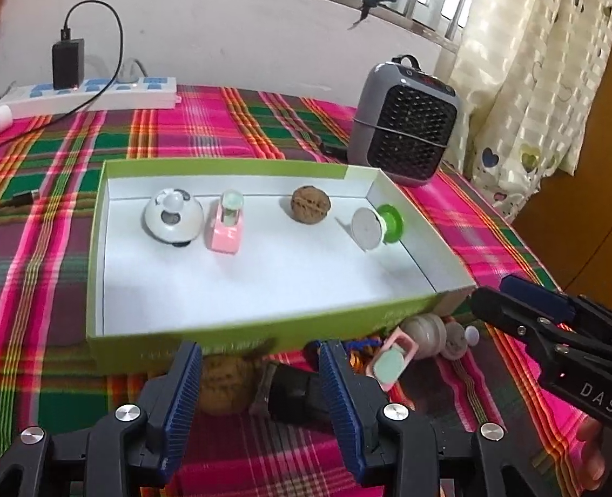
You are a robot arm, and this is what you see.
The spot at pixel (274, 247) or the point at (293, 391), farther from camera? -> the spot at pixel (274, 247)
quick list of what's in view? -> A white box with green edges, walnuts, small pink and white items, a green and white round item, a black cylindrical object, a grey and black appliance, a power strip with a black adapter, a curtain, a plaid tablecloth and gripper jaws.
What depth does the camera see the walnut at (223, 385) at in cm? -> 12.9 cm
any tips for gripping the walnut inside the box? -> Close the jaws slowly around its middle, since the rounded, bumpy shell can roll or slip.
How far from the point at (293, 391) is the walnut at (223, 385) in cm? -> 3.1 cm
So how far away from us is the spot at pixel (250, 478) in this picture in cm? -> 12.0 cm
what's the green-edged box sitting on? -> a plaid tablecloth
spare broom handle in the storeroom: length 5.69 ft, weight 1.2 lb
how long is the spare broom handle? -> The spare broom handle is 5.69 ft long.
